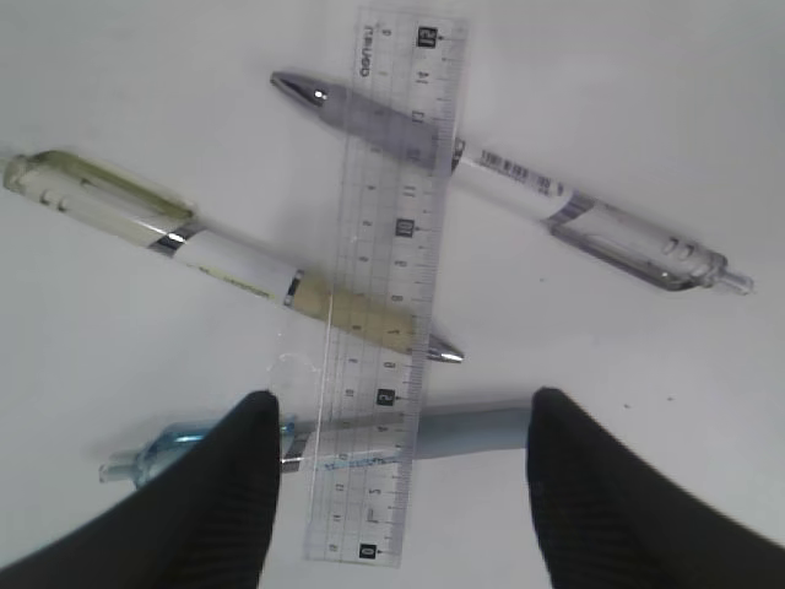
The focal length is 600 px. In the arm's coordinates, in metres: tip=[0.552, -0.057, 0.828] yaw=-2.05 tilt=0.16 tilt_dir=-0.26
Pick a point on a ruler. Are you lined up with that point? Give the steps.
Ruler: pixel (386, 295)
Going straight down, the gripper lands at: (407, 350)
Offset right in the picture ≈ -0.006 m
Offset up in the picture ≈ 0.016 m
Picture right, in the arm's axes = (cos(yaw), sin(yaw)) = (cos(-2.05), sin(-2.05)) = (-0.461, -0.887)
Picture up, in the arm's axes = (-sin(yaw), cos(yaw)) = (0.887, -0.461)
Move = offset right × picture right + offset up × picture up = -0.006 × (-0.461, -0.887) + 0.016 × (0.887, -0.461) = (0.017, -0.002) m
Target = tip + move = (0.552, -0.057) + (0.017, -0.002) = (0.569, -0.059) m
Distance to move = √(0.017² + (-0.002)²) = 0.017 m
Lined up (within 0.02 m)? 0.017 < 0.02, so yes
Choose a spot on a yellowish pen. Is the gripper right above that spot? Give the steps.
Yellowish pen: pixel (233, 264)
Going straight down, the gripper lands at: (407, 350)
Offset right in the picture ≈ -0.047 m
Offset up in the picture ≈ 0.025 m
Picture right, in the arm's axes = (cos(yaw), sin(yaw)) = (cos(-2.05), sin(-2.05)) = (-0.461, -0.887)
Picture up, in the arm's axes = (-sin(yaw), cos(yaw)) = (0.887, -0.461)
Move = offset right × picture right + offset up × picture up = -0.047 × (-0.461, -0.887) + 0.025 × (0.887, -0.461) = (0.044, 0.030) m
Target = tip + move = (0.552, -0.057) + (0.044, 0.030) = (0.596, -0.027) m
Distance to move = √(0.044² + 0.030²) = 0.053 m
Lined up (within 0.02 m)? 0.053 ≥ 0.02, so no
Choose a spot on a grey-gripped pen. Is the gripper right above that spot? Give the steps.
Grey-gripped pen: pixel (515, 184)
Going straight down, the gripper lands at: (407, 350)
Offset right in the picture ≈ 0.027 m
Offset up in the picture ≈ 0.047 m
Picture right, in the arm's axes = (cos(yaw), sin(yaw)) = (cos(-2.05), sin(-2.05)) = (-0.461, -0.887)
Picture up, in the arm's axes = (-sin(yaw), cos(yaw)) = (0.887, -0.461)
Move = offset right × picture right + offset up × picture up = 0.027 × (-0.461, -0.887) + 0.047 × (0.887, -0.461) = (0.029, -0.046) m
Target = tip + move = (0.552, -0.057) + (0.029, -0.046) = (0.581, -0.103) m
Distance to move = √(0.029² + (-0.046)²) = 0.054 m
Lined up (within 0.02 m)? 0.054 ≥ 0.02, so no
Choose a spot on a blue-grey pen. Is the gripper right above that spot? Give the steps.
Blue-grey pen: pixel (368, 444)
Going straight down, the gripper lands at: (407, 350)
Offset right in the picture ≈ -0.011 m
Offset up in the picture ≈ -0.028 m
Picture right, in the arm's axes = (cos(yaw), sin(yaw)) = (cos(-2.05), sin(-2.05)) = (-0.461, -0.887)
Picture up, in the arm's axes = (-sin(yaw), cos(yaw)) = (0.887, -0.461)
Move = offset right × picture right + offset up × picture up = -0.011 × (-0.461, -0.887) + (-0.028) × (0.887, -0.461) = (-0.020, 0.023) m
Target = tip + move = (0.552, -0.057) + (-0.020, 0.023) = (0.532, -0.034) m
Distance to move = √((-0.020)² + 0.023²) = 0.030 m
Lined up (within 0.02 m)? 0.030 ≥ 0.02, so no
